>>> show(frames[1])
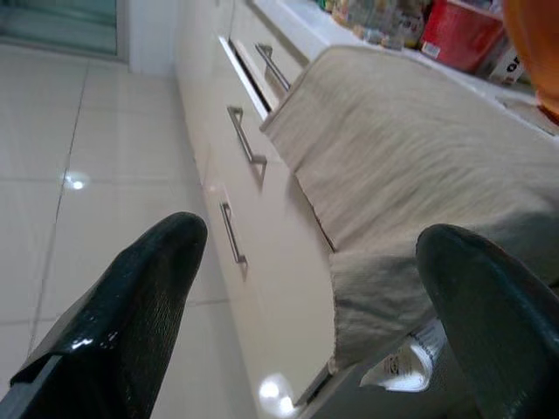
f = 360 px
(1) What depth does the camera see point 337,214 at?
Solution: Depth: 34.4 cm.
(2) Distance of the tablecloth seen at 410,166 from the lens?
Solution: Close to 29.5 cm.
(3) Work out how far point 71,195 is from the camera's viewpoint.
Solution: 113.7 cm, roughly.
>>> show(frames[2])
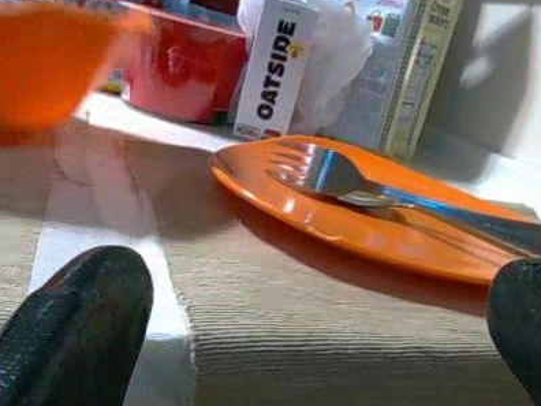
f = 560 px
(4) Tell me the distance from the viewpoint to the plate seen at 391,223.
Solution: It's 32.1 cm away.
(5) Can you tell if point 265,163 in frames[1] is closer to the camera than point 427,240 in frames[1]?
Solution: no
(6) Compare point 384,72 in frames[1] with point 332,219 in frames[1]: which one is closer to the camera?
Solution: Should be point 332,219 in frames[1].
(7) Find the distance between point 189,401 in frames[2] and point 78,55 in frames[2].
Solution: Approximately 16.5 cm.
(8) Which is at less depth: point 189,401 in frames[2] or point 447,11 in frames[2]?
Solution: Point 189,401 in frames[2] is nearer.
